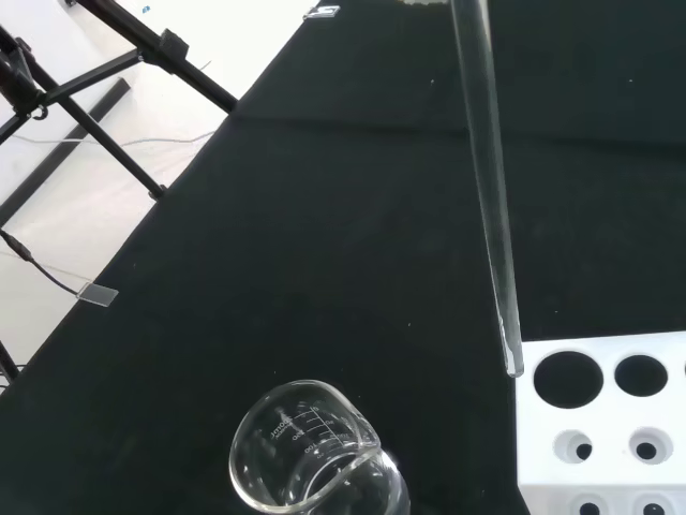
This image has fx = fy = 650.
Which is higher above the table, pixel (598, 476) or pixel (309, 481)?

pixel (598, 476)

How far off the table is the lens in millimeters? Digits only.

371

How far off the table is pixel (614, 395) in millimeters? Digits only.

90

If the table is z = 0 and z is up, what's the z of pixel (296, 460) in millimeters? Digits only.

40

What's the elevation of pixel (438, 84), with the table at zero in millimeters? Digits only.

0

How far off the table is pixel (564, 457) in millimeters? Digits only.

84

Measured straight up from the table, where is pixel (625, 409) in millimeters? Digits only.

90

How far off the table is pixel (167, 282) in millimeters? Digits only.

0

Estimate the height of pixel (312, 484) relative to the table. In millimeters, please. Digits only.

20

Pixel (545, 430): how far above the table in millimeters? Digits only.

89

